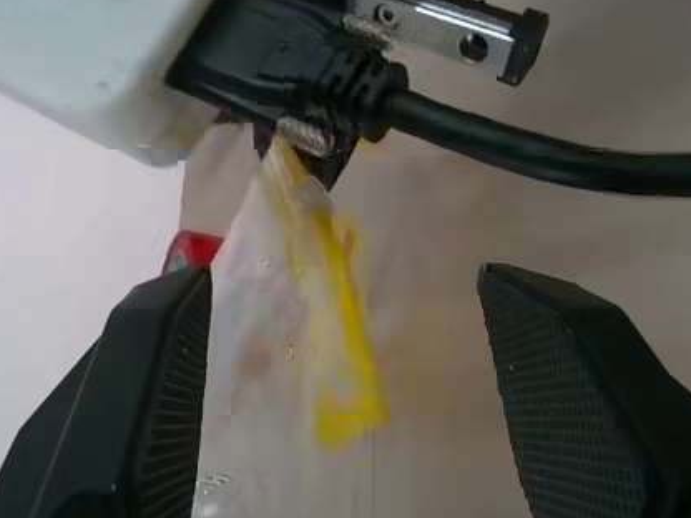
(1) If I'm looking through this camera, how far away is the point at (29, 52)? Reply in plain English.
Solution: The camera is 9.2 centimetres from the point at (29, 52).
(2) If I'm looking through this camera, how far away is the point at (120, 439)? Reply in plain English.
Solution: The camera is 6.1 centimetres from the point at (120, 439).
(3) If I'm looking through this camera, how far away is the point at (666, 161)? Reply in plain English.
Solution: The camera is 8.6 centimetres from the point at (666, 161).
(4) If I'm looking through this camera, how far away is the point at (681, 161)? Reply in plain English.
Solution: The camera is 8.5 centimetres from the point at (681, 161).
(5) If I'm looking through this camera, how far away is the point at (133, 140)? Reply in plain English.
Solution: The camera is 9.9 centimetres from the point at (133, 140).
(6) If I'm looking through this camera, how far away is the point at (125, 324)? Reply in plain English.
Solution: The camera is 8.0 centimetres from the point at (125, 324).
